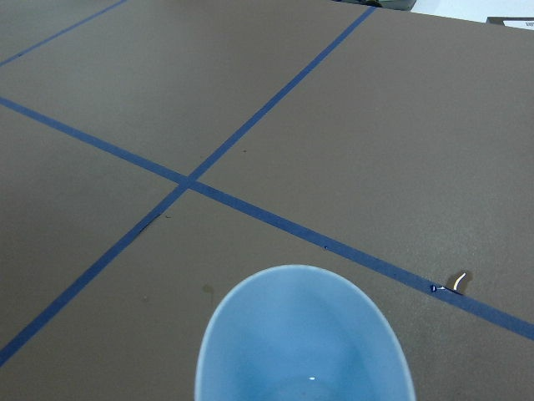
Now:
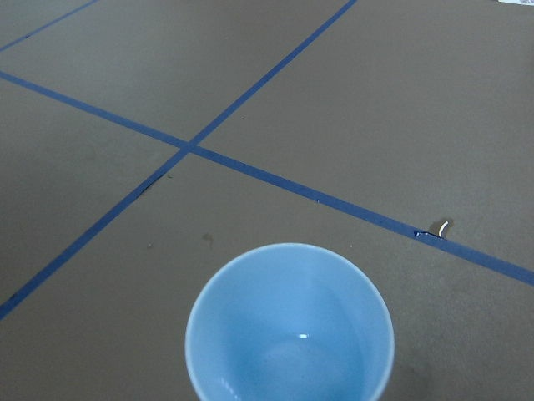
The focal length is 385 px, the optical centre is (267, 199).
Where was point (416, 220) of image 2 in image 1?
[432, 273]
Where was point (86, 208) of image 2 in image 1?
[77, 251]
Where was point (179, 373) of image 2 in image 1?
out of view
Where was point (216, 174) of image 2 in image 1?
[217, 214]
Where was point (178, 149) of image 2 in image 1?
[176, 184]
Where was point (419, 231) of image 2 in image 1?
[435, 286]
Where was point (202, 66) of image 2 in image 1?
[202, 91]
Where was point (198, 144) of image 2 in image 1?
[198, 180]
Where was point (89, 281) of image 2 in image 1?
[79, 339]
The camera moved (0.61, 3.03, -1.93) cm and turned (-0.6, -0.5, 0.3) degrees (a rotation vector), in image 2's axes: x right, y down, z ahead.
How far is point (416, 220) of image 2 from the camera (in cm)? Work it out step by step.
In image 1: (432, 273)
Lens distortion: small
Without the rotation = (432, 273) rotated by (0.6, 0.5, -0.3) degrees = (436, 268)
Parallax in y = 268 - 220 = 48 px
Pixels from centre = 268 - 199 = 69 px
Depth = (focal length * move down - pixels from centre * move ahead) / parallax = (385 * 3.03 - 69 * (-1.93)) / 48 = (1166.55 - (-133.17)) / 48 = 1299.72 / 48 = 27.1 cm
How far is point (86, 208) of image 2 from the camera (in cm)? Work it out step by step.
In image 1: (77, 251)
Lens distortion: small
Without the rotation = (77, 251) rotated by (0.6, 0.5, -0.3) degrees = (82, 248)
Parallax in y = 248 - 208 = 40 px
Pixels from centre = 248 - 199 = 49 px
Depth = (focal length * move down - pixels from centre * move ahead) / parallax = (385 * 3.03 - 49 * (-1.93)) / 40 = (1166.55 - (-94.57)) / 40 = 1261.12 / 40 = 31.5 cm
